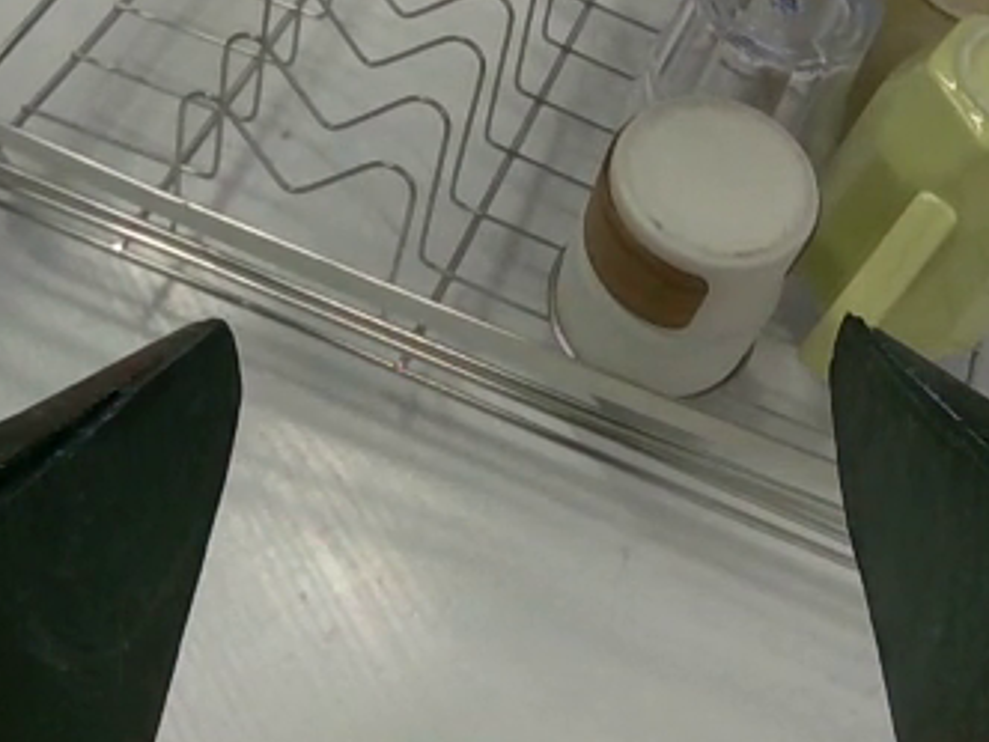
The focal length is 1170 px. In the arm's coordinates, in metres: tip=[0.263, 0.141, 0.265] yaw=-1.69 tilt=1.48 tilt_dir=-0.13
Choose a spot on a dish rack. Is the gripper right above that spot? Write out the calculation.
Dish rack: at (299, 46)
Going straight down, the gripper lands at: (435, 739)
Error right in the image ≈ -0.077 m
Error up in the image ≈ 0.268 m
Image right, in the arm's axes = (cos(yaw), sin(yaw)) = (cos(-1.69), sin(-1.69)) = (-0.119, -0.993)
Image up, in the arm's axes = (-sin(yaw), cos(yaw)) = (0.993, -0.119)
Move = error right × image right + error up × image up = -0.077 × (-0.119, -0.993) + 0.268 × (0.993, -0.119) = (0.275, 0.045) m
New position = tip + move = (0.263, 0.141) + (0.275, 0.045) = (0.538, 0.186) m
Length of the move = √(0.275² + 0.045²) = 0.279 m
Lined up (within 0.02 m)? 0.279 ≥ 0.02, so no
